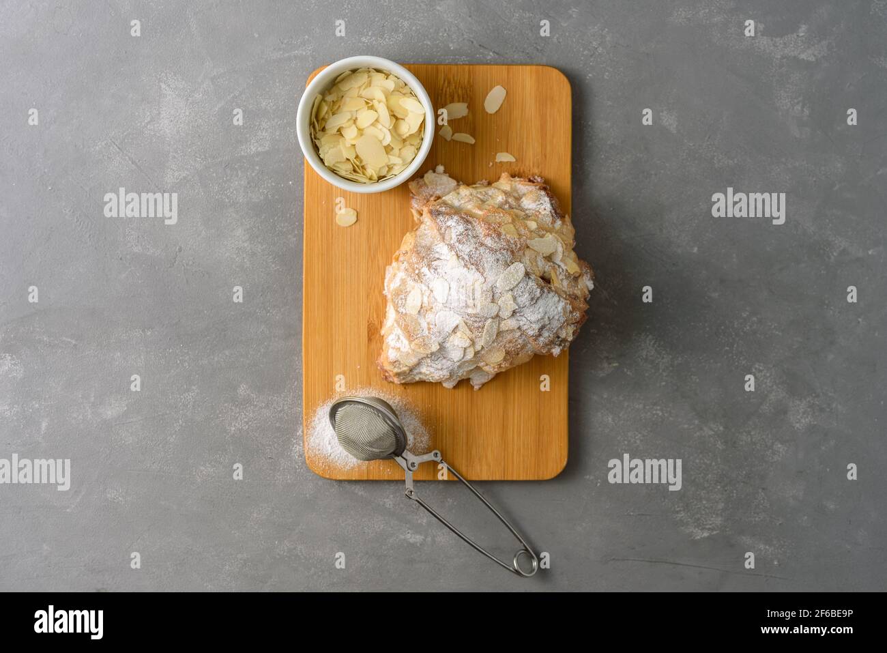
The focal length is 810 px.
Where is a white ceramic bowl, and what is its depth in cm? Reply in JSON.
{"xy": [327, 83], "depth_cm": 46.6}
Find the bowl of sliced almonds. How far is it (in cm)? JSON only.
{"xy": [366, 123], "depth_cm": 45.8}
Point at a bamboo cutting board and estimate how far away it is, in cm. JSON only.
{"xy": [358, 280], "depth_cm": 49.5}
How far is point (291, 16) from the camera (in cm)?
51.4
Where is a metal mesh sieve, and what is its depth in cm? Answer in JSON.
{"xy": [389, 441], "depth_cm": 47.2}
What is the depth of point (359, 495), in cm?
52.3
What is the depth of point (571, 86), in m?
0.515
